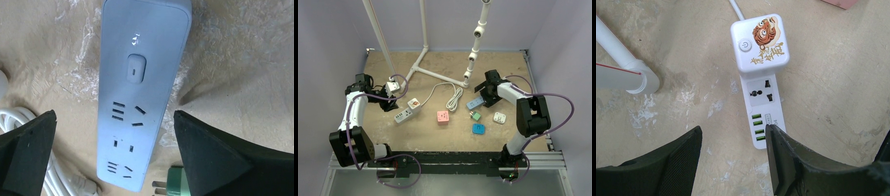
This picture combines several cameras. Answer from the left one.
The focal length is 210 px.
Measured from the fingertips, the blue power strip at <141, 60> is 5.3 centimetres away.
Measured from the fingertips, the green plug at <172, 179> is 8.7 centimetres away.
